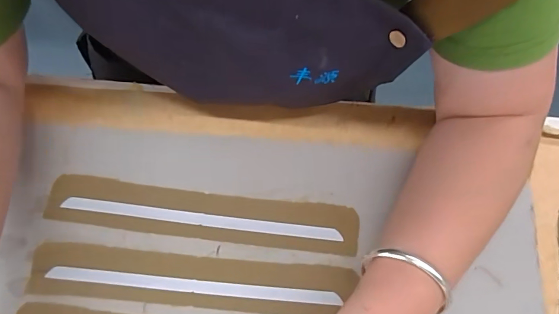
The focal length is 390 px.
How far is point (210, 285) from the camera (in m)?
0.310
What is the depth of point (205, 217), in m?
0.329
